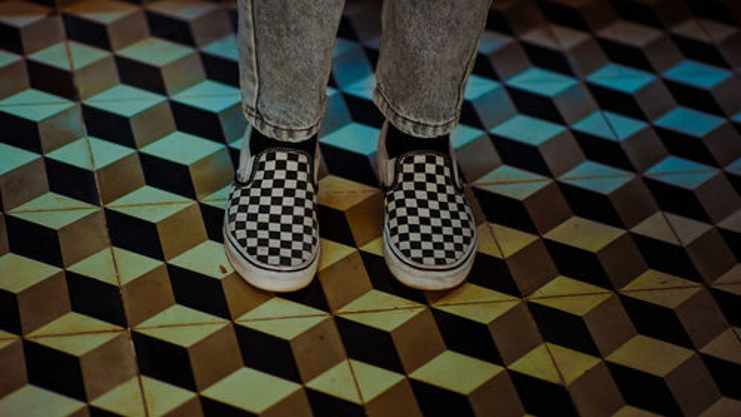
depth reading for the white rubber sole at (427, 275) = 1.24m
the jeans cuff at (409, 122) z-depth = 1.23m
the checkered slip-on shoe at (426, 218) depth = 1.28m
